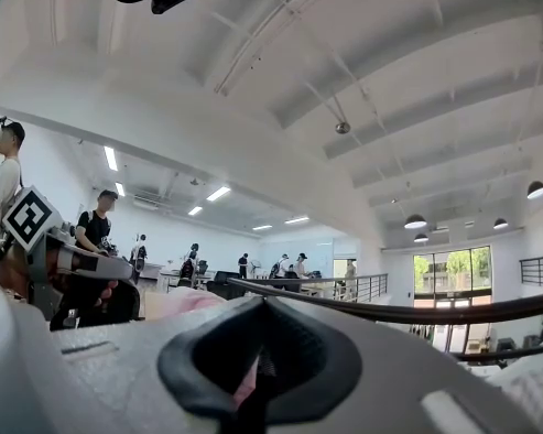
the spot at pixel (152, 275) depth:
5.42 m
the spot at pixel (133, 93) distance from the spot at pixel (269, 91):
1.94 m
camera depth of the spot at pixel (269, 91):
2.28 m
the spot at pixel (380, 149) distance from lens:
3.37 m
measured depth of the spot at pixel (115, 163):
2.81 m
closest to lens, the spot at pixel (235, 166) or the spot at pixel (176, 198):
The spot at pixel (235, 166)
sensor-to-spot at pixel (133, 93) distance:
1.32 m
